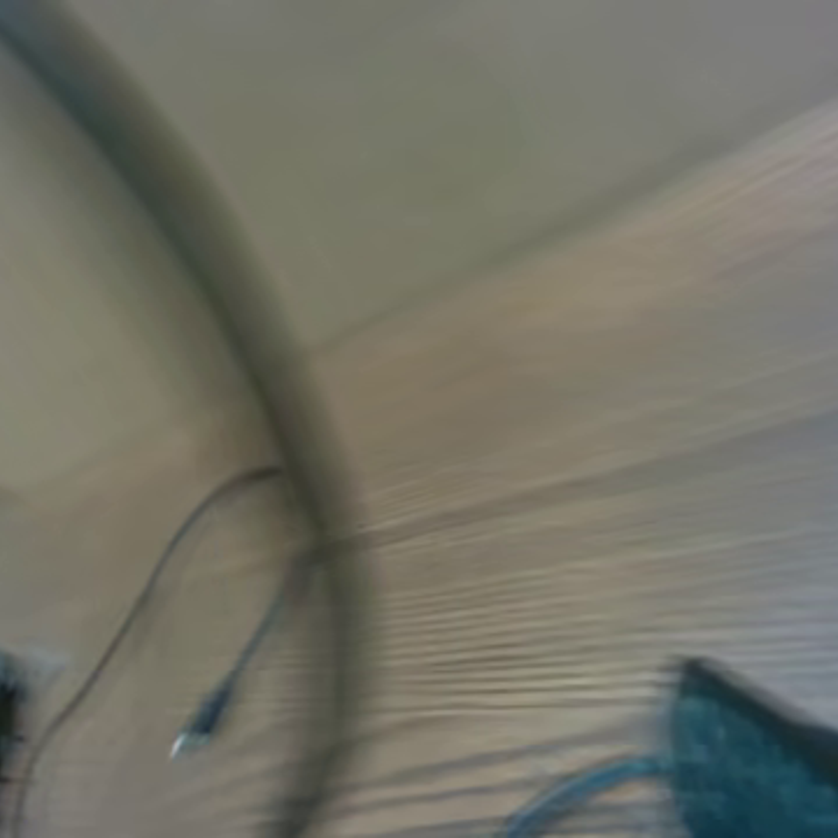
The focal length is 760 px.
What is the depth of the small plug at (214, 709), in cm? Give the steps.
True span ≈ 4.6 cm
Endpoints: (181, 755), (233, 683)
Span in pixels = sqrt((233 - 181)^2 + (755 - 683)^2) = 89 px
Distance from the camera = focal length * true span / span in pixels = 760 * 4.6 / 89 = 39.3 cm
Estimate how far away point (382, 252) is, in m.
0.45
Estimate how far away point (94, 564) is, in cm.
59.4
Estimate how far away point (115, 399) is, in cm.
63.8
